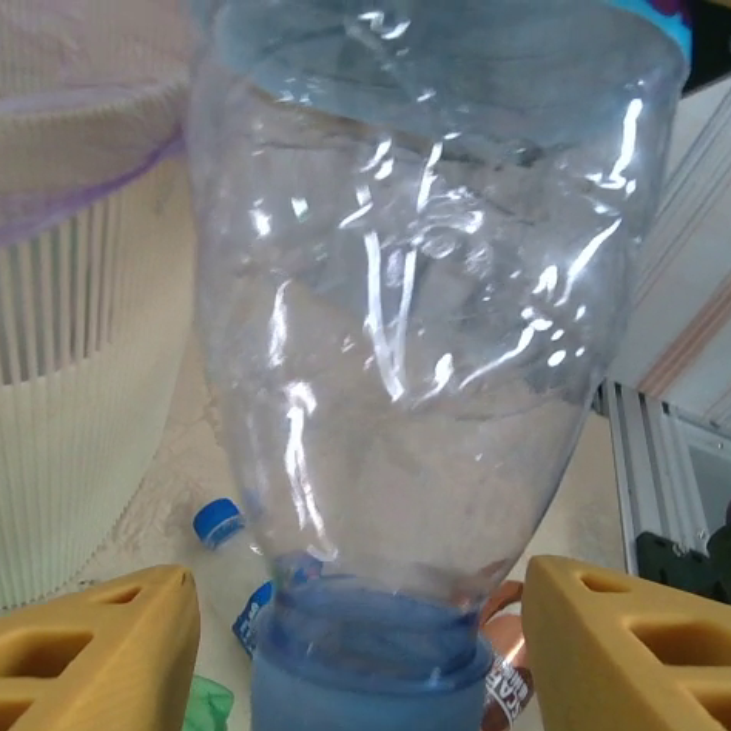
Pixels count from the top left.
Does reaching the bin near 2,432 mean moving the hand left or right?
Relative to the end effector, the bin near 2,432 falls on the left.

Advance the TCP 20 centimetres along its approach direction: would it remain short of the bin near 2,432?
no

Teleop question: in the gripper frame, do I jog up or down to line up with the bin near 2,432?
In the gripper's own frame, the vertical direction toward the bin near 2,432 is down.

